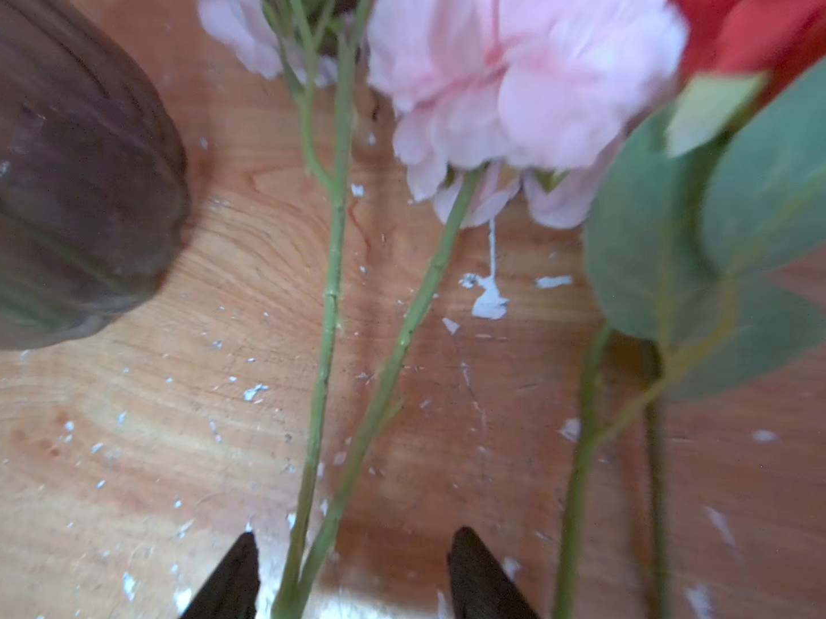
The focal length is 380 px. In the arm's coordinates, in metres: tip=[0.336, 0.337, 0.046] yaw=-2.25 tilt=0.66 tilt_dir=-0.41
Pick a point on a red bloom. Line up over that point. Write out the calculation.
Red bloom: at (748, 36)
Going straight down, the gripper lands at: (371, 513)
Error right in the image ≈ 0.087 m
Error up in the image ≈ 0.104 m
Image right, in the arm's axes = (cos(yaw), sin(yaw)) = (cos(-2.25), sin(-2.25)) = (-0.628, -0.778)
Image up, in the arm's axes = (-sin(yaw), cos(yaw)) = (0.778, -0.628)
Move = error right × image right + error up × image up = 0.087 × (-0.628, -0.778) + 0.104 × (0.778, -0.628) = (0.026, -0.133) m
New position = tip + move = (0.336, 0.337) + (0.026, -0.133) = (0.362, 0.204) m
Distance to move = √(0.026² + (-0.133)²) = 0.136 m
Lined up before the move (within 0.02 m)? 0.136 ≥ 0.02, so no
